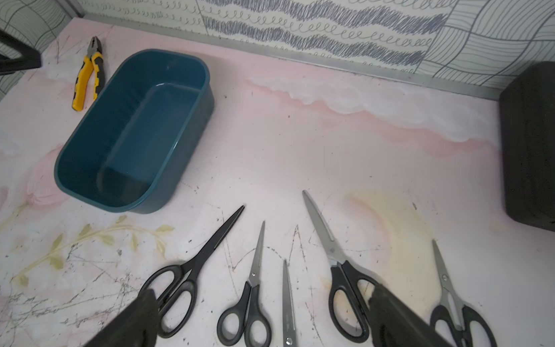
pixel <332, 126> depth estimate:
36.0 cm
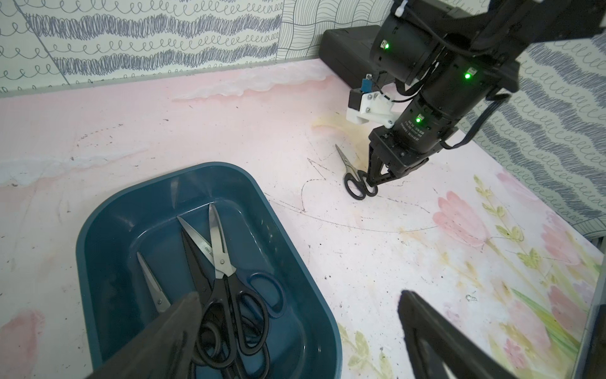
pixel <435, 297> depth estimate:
29.6 cm
